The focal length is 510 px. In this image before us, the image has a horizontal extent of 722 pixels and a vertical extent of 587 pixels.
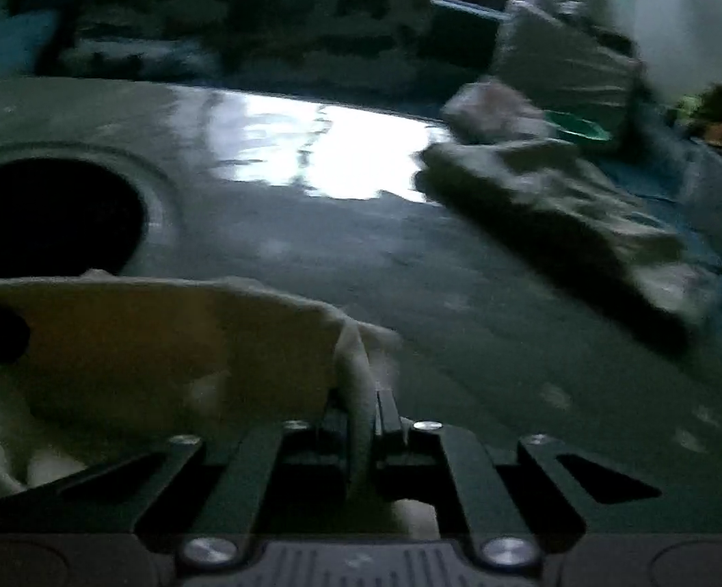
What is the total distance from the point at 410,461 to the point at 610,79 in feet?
6.754

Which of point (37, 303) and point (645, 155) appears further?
point (645, 155)

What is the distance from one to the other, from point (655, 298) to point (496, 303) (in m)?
0.139

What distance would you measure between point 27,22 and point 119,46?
1.226ft

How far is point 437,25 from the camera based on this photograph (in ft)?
5.482

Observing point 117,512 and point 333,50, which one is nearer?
point 117,512

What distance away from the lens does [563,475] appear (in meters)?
0.074

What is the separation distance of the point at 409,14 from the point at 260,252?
1.590 m

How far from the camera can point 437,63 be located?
1.728m

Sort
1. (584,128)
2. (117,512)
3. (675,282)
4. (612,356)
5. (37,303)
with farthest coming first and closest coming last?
(584,128)
(675,282)
(612,356)
(37,303)
(117,512)

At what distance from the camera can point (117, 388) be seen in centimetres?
17.7

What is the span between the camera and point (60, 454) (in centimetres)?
16.3

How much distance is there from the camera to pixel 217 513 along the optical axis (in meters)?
0.066

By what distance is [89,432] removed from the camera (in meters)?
0.176

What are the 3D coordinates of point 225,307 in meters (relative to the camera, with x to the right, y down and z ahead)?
(-0.048, 0.005, 0.175)

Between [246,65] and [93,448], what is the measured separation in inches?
67.62

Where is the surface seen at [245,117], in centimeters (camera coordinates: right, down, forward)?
(-12.5, -19.0, 51.4)

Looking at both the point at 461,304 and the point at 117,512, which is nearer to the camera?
the point at 117,512

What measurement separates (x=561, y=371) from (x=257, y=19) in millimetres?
1718

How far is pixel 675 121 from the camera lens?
1.553 metres

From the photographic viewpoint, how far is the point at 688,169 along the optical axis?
1.382 m

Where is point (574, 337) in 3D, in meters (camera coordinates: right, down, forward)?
(0.148, 0.031, 0.328)

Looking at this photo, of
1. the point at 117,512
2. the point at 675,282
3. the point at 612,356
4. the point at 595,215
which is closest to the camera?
the point at 117,512
